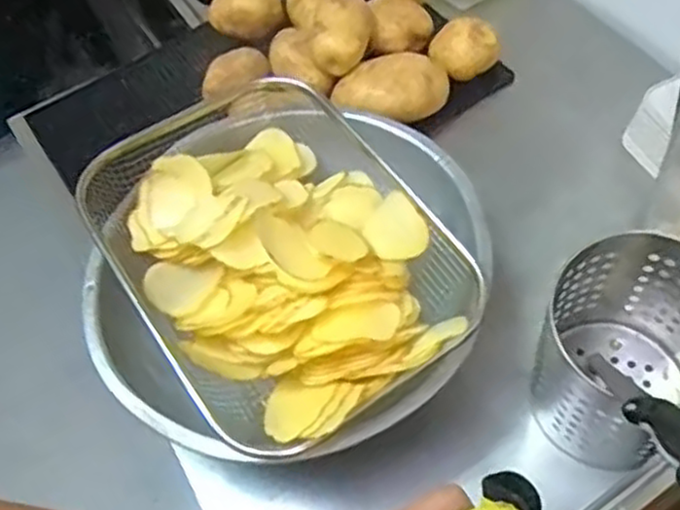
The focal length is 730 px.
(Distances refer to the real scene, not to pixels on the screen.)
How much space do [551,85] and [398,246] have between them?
0.357 meters

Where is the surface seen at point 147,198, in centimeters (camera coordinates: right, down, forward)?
(-14.6, -4.3, 56.1)

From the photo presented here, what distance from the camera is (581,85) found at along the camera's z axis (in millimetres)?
782

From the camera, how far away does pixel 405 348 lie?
0.490m

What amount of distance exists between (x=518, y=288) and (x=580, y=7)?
36.6 centimetres

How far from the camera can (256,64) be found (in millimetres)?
704

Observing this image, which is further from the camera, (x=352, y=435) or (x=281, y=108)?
(x=281, y=108)

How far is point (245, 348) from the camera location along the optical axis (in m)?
0.509

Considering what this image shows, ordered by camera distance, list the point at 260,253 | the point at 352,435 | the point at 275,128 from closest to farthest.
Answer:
the point at 352,435, the point at 260,253, the point at 275,128

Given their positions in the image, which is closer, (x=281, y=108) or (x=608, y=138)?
(x=281, y=108)

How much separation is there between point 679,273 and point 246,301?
0.296 m

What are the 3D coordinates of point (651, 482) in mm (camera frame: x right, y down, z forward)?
(162, 118, 376)

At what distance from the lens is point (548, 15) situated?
79.4 centimetres

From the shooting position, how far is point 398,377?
1.531ft

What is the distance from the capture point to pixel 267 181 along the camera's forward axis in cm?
57.5

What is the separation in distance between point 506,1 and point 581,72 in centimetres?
11.6

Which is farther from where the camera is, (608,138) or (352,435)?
(608,138)

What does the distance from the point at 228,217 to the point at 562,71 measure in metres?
0.449

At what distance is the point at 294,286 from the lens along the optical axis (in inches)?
19.84

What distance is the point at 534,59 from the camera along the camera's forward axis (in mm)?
791

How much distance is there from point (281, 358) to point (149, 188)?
169 millimetres

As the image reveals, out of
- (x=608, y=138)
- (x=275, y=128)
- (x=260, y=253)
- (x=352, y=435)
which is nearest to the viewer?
(x=352, y=435)

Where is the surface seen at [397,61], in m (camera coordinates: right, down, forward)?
(0.054, -0.183, 0.691)
